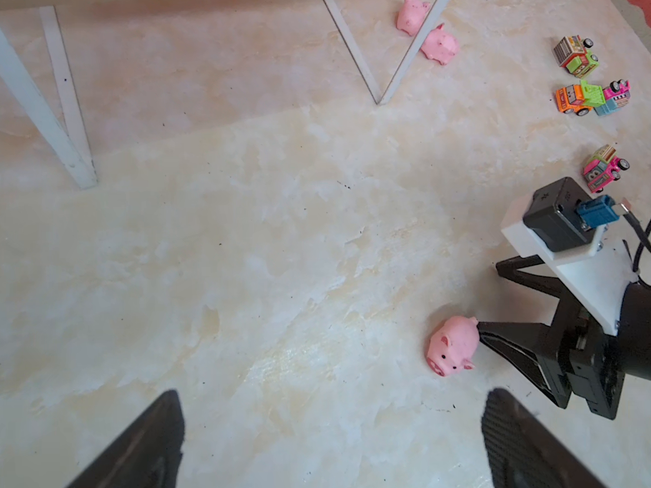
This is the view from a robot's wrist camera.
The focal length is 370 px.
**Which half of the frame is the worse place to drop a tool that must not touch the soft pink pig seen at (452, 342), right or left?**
Right

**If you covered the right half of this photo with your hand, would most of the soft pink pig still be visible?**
No

